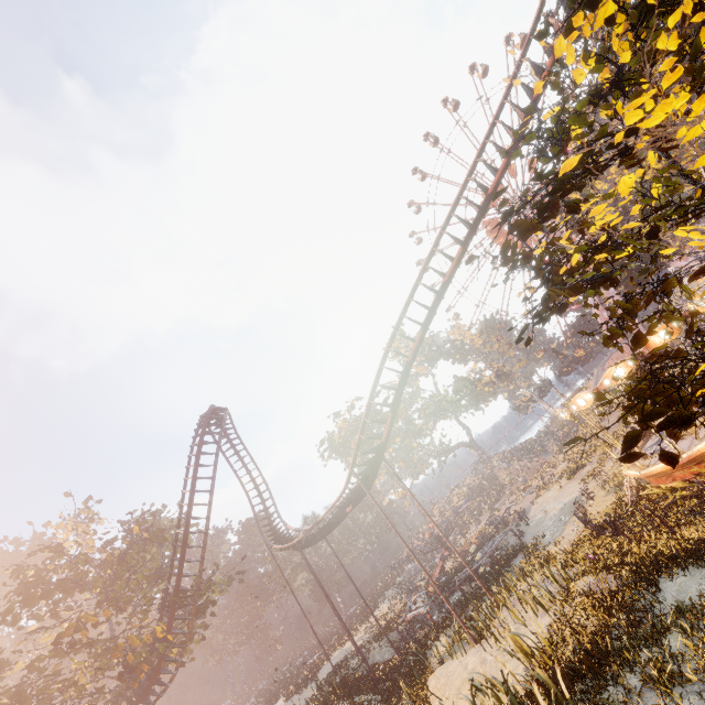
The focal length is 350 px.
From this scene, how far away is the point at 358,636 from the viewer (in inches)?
1452

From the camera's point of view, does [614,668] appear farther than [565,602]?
No

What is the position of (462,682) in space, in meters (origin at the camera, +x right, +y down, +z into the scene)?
(4.08, 12.29, 13.13)

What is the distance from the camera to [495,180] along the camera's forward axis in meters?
16.9

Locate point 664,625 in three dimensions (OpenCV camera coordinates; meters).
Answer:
(6.43, 5.61, 7.25)

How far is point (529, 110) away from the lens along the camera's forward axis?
394 cm

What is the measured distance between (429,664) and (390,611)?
2095 cm

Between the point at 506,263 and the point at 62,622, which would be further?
the point at 62,622

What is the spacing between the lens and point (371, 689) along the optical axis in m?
20.4

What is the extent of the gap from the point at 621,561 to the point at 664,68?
1479 centimetres

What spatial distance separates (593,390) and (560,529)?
11.6 m

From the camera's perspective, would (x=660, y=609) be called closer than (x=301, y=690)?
Yes

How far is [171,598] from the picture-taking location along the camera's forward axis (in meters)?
23.0

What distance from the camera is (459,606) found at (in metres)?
21.7

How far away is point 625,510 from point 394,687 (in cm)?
1552

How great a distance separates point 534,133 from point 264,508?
1515 inches

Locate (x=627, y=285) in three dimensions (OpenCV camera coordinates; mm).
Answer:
(23427, -5681, 30047)

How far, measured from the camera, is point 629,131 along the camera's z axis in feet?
11.2

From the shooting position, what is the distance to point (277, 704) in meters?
36.8

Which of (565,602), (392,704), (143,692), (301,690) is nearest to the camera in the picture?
(565,602)

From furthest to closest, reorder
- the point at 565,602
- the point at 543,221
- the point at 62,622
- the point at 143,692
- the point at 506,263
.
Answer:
the point at 143,692
the point at 62,622
the point at 565,602
the point at 506,263
the point at 543,221

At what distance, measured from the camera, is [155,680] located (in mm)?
23297

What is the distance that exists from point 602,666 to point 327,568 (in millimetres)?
66083
